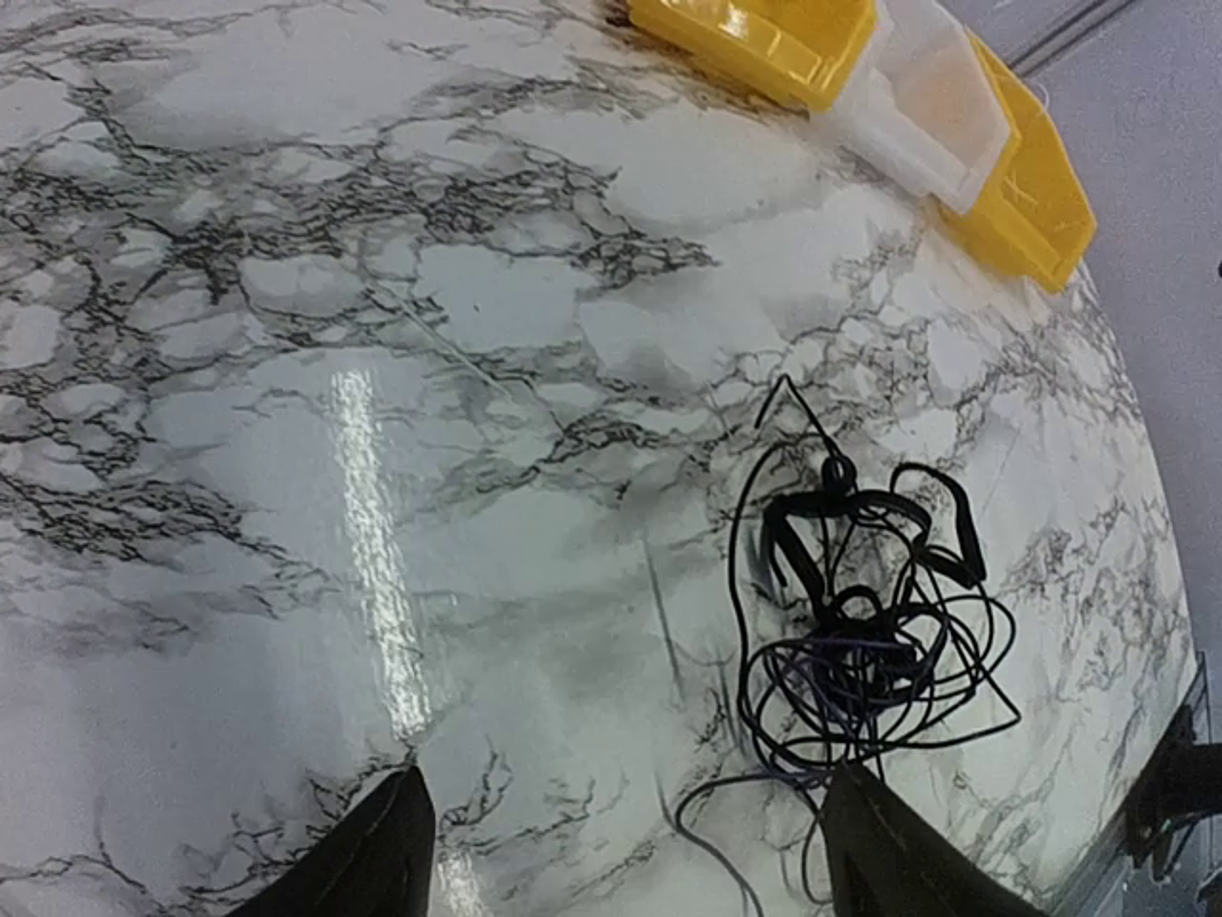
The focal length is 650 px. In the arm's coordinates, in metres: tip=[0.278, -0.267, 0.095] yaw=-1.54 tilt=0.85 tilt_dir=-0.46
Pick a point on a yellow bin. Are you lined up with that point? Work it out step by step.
Yellow bin: at (795, 48)
Spot straight below the gripper: (482, 743)
Error right in the picture ≈ 0.127 m
Error up in the picture ≈ 0.310 m
Picture right, in the arm's axes = (cos(yaw), sin(yaw)) = (cos(-1.54), sin(-1.54)) = (0.031, -1.000)
Picture up, in the arm's axes = (-sin(yaw), cos(yaw)) = (1.000, 0.031)
Move = error right × picture right + error up × picture up = 0.127 × (0.031, -1.000) + 0.310 × (1.000, 0.031) = (0.314, -0.117) m
Goal = tip + move = (0.278, -0.267) + (0.314, -0.117) = (0.592, -0.384) m
Distance to move = √(0.314² + (-0.117)²) = 0.335 m
Lined up (within 0.02 m)? 0.335 ≥ 0.02, so no
